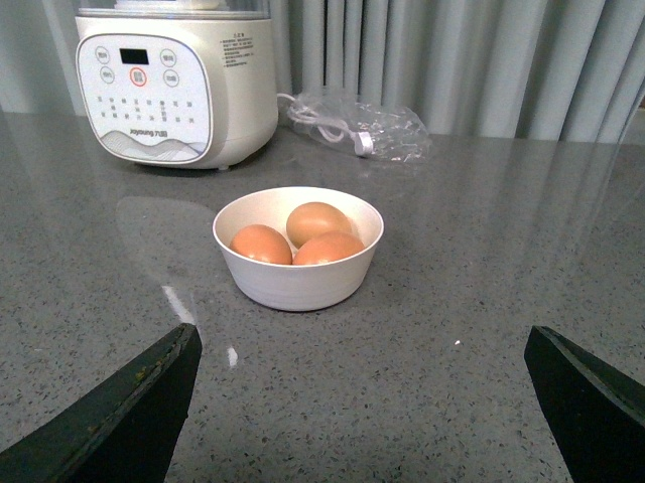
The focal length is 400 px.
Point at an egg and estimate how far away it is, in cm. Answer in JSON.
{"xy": [258, 242], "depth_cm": 27.1}
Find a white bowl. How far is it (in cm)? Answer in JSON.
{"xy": [285, 287], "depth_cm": 25.1}
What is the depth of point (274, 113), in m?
0.55
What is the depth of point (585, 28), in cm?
57.4
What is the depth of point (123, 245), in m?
0.35
